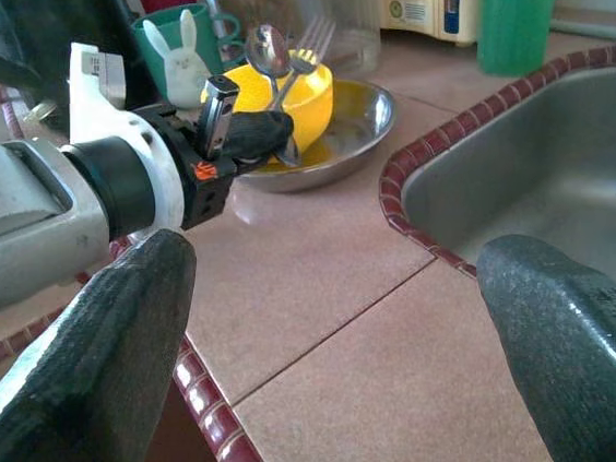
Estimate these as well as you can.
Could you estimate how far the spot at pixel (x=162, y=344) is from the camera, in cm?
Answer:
7.9 cm
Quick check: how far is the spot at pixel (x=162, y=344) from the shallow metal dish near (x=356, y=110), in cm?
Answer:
33.3 cm
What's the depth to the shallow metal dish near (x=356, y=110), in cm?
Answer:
37.9 cm
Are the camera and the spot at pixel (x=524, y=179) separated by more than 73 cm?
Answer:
No
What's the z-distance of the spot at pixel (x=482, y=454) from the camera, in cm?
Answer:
17.2 cm
